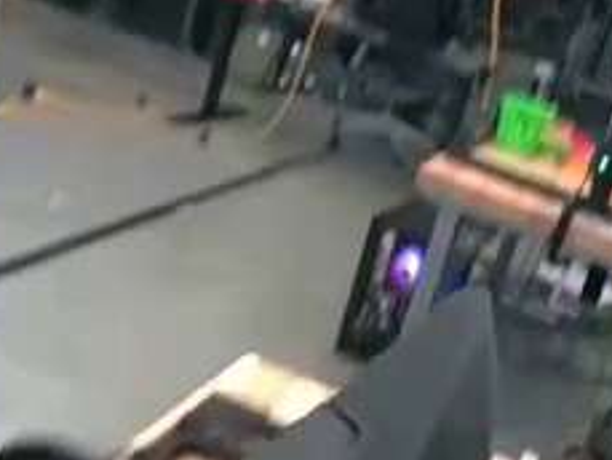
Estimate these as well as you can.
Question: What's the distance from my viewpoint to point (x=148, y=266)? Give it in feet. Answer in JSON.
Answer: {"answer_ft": 10.7}

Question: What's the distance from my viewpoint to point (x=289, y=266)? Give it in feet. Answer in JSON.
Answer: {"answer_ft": 11.6}

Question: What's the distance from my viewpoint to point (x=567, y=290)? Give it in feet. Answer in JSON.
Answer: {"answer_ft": 10.6}

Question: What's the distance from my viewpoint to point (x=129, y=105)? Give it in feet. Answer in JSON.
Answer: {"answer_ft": 16.5}

